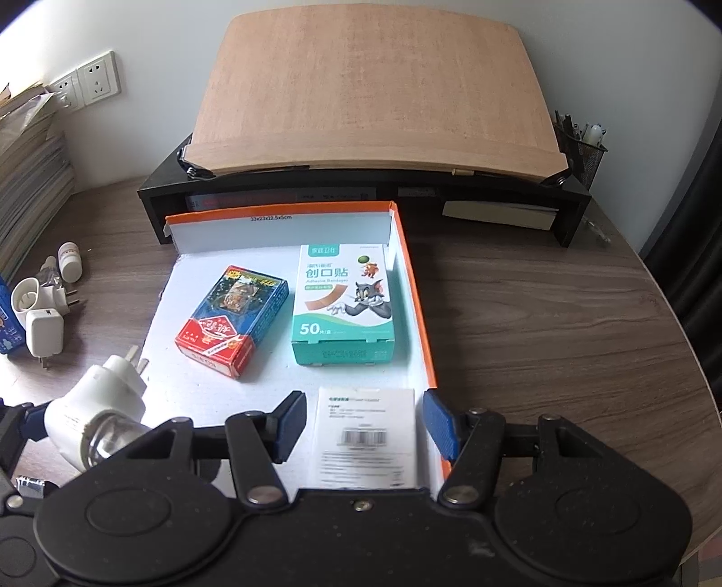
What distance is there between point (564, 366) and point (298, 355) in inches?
8.31

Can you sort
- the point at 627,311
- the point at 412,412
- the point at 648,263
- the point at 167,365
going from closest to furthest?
the point at 412,412 < the point at 167,365 < the point at 627,311 < the point at 648,263

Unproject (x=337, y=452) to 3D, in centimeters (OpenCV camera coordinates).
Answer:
(-1.4, 7.5, 17.2)

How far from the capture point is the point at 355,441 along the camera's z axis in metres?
0.17

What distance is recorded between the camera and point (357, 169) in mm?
274

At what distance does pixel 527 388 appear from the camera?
228mm

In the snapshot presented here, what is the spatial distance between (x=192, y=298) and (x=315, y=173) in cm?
15.6

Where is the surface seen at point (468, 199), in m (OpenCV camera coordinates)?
(0.110, -0.120, 0.328)

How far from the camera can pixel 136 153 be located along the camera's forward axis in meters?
0.42

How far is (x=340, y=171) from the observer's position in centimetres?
27.4

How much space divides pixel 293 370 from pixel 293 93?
264 millimetres

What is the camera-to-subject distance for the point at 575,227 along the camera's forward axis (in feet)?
1.04

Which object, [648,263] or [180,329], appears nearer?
[180,329]

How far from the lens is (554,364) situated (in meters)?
0.24

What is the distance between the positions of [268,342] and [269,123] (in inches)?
8.10

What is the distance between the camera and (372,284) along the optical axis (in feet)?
0.80
